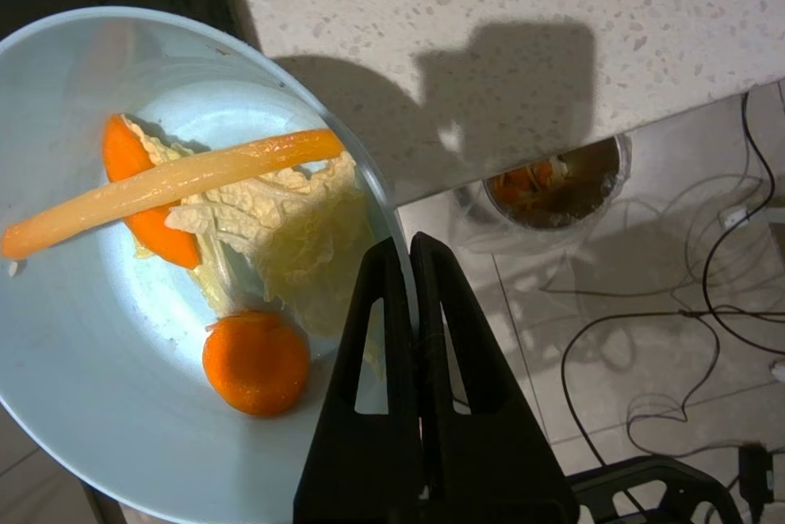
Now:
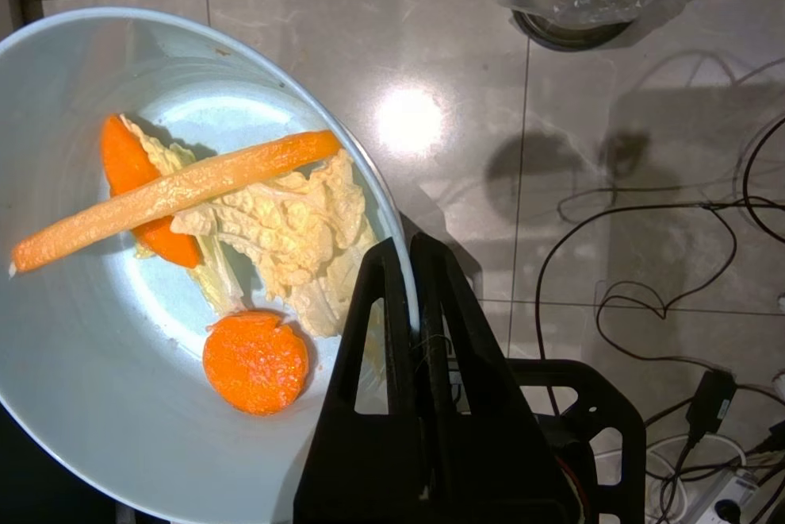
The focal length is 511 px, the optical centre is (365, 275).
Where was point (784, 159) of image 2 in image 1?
[723, 259]
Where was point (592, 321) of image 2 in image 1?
[626, 438]
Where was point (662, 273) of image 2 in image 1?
[667, 379]
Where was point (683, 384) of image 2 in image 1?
[724, 467]
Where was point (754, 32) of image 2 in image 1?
[658, 174]
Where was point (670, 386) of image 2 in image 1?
[714, 472]
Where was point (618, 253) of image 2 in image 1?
[624, 375]
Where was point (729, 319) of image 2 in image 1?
[738, 399]
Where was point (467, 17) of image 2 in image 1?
[427, 226]
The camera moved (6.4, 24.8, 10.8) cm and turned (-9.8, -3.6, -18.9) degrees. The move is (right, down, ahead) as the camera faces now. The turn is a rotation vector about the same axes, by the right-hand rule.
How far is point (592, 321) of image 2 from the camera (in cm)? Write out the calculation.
Same point in image 1: (626, 438)
Lens distortion: small
Corrected for the turn = (626, 438) rotated by (9.8, 3.6, 18.9) degrees = (600, 429)
Disparity in y = 429 - 321 = 108 px
Pixels from centre = 429 - 275 = 154 px
Depth = (focal length · move down - pixels from centre · move ahead) / disparity = (511 · 24.8 - 154 · 10.8) / 108 = (12672.8 - 1663.2) / 108 = 11009.6 / 108 = 101.9 cm
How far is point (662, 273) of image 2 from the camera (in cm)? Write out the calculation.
Same point in image 1: (667, 379)
Lens distortion: small
Corrected for the turn = (667, 379) rotated by (9.8, 3.6, 18.9) degrees = (663, 391)
Disparity in y = 391 - 273 = 118 px
Pixels from centre = 391 - 275 = 116 px
Depth = (focal length · move down - pixels from centre · move ahead) / disparity = (511 · 24.8 - 116 · 10.8) / 118 = (12672.8 - 1252.8) / 118 = 11420 / 118 = 96.8 cm
